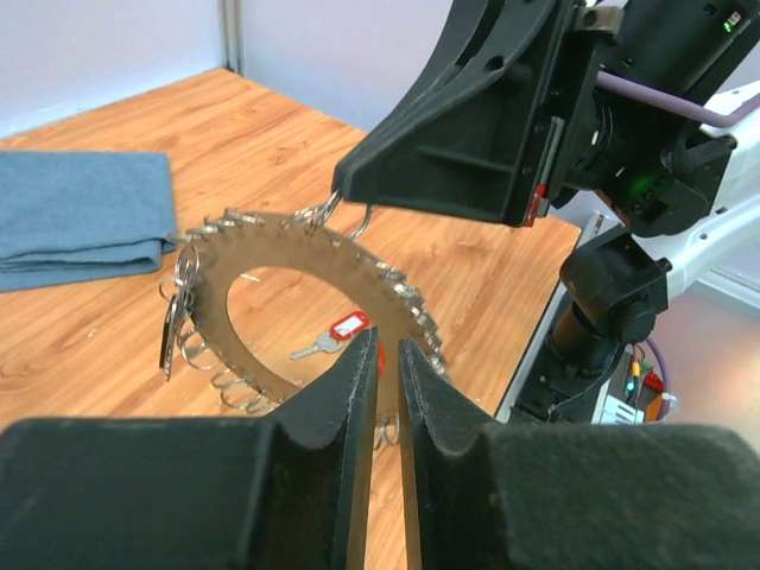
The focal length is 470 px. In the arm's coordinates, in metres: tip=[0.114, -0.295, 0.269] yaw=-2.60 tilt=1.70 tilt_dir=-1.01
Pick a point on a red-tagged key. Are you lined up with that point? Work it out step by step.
Red-tagged key: at (347, 325)
Spot straight below the gripper: below the image
Gap right in the image ≈ -0.005 m
Gap up in the image ≈ 0.227 m
Image right, in the arm's axes = (cos(yaw), sin(yaw)) = (cos(-2.60), sin(-2.60)) = (-0.857, -0.516)
Image up, in the arm's axes = (-sin(yaw), cos(yaw)) = (0.516, -0.857)
Move = gap right × image right + gap up × image up = -0.005 × (-0.857, -0.516) + 0.227 × (0.516, -0.857) = (0.121, -0.192) m
Target = tip + move = (0.114, -0.295) + (0.121, -0.192) = (0.235, -0.487) m
Distance to move = √(0.121² + (-0.192)²) = 0.227 m
Lined up (within 0.02 m)? 0.227 ≥ 0.02, so no
